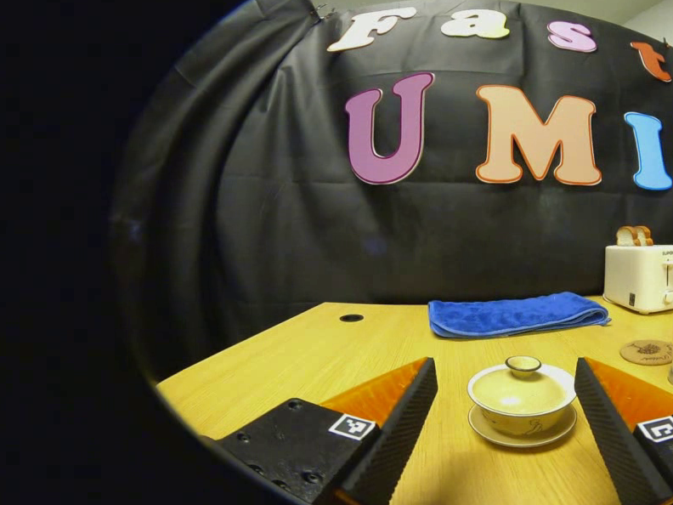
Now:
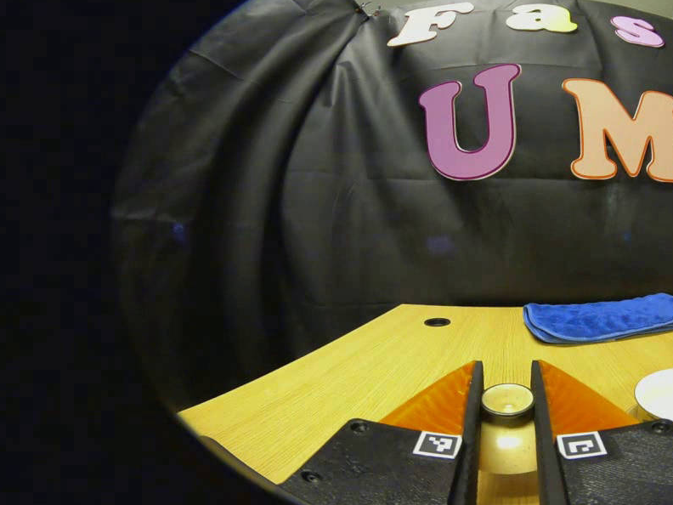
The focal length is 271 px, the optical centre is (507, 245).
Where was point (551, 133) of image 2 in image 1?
[463, 139]
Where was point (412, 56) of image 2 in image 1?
[346, 62]
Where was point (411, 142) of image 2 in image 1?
[335, 147]
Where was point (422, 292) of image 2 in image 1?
[342, 290]
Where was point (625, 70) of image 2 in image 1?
[547, 76]
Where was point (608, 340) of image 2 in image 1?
[501, 336]
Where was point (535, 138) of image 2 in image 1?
[447, 143]
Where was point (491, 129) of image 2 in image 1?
[403, 136]
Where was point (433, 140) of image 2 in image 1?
[354, 146]
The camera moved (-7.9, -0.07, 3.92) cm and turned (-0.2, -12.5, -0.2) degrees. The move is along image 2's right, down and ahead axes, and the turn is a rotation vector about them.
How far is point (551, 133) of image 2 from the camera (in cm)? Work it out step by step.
Same point in image 1: (463, 139)
Lens distortion: too large to triangulate
Depth ≈ 59.5 cm
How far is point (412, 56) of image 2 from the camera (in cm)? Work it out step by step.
Same point in image 1: (346, 62)
Lens distortion: too large to triangulate
Depth ≈ 59.0 cm
